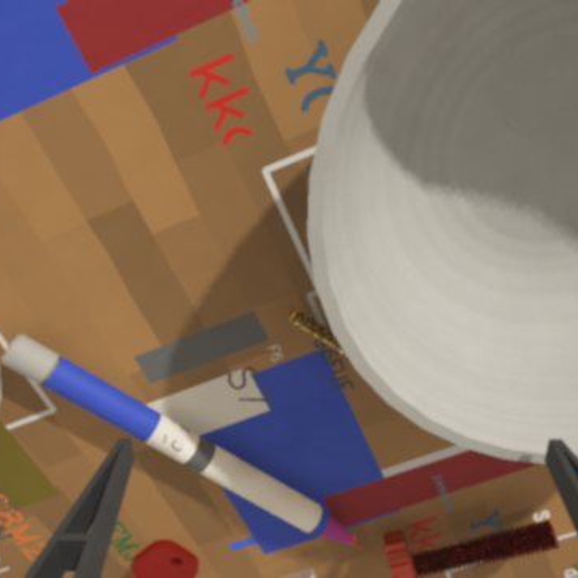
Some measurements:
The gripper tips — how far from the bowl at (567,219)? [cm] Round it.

I'd put it at 8 cm.

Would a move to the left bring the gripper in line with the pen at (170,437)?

Yes.

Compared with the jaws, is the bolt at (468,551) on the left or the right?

The answer is right.

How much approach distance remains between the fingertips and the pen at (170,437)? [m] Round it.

About 0.04 m, forward only.

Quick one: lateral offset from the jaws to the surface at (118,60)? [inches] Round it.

For the surface at (118,60): 2 in left.

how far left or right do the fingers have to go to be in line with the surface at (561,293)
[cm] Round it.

Maybe 6 cm right.

